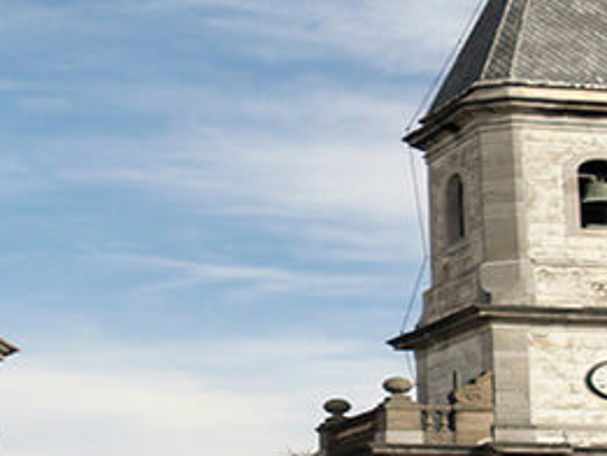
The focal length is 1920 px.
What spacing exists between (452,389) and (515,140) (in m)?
5.70

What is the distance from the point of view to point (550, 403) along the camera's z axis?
40.6m

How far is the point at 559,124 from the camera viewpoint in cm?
4248

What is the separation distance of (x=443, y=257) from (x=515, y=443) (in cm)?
592

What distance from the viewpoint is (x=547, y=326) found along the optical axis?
1615 inches

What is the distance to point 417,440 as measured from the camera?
130 ft

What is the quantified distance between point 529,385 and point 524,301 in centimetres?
184

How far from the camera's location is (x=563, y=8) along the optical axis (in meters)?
44.5

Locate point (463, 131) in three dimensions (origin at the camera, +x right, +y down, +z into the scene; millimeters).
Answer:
(3634, -2183, 43373)

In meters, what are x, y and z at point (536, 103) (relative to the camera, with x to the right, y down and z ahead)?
(5.13, -2.74, 42.21)

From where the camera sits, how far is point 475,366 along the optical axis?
41.6 metres

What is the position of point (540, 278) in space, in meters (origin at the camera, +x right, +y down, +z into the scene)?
(5.16, 1.08, 41.47)

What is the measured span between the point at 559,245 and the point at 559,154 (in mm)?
2056

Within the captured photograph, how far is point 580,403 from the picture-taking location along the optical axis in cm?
4082

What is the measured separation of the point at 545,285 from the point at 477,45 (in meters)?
6.66

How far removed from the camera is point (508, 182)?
138 feet

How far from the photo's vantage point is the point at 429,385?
1728 inches

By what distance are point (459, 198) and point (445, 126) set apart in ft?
5.61
